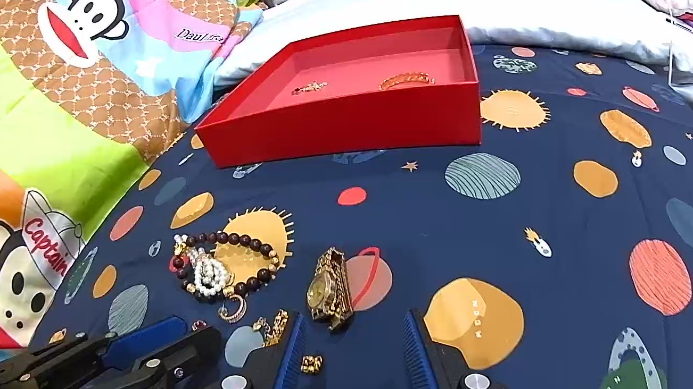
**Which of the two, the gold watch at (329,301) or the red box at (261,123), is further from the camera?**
The red box

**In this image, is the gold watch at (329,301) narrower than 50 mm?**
Yes

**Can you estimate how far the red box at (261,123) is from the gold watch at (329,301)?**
0.164 m

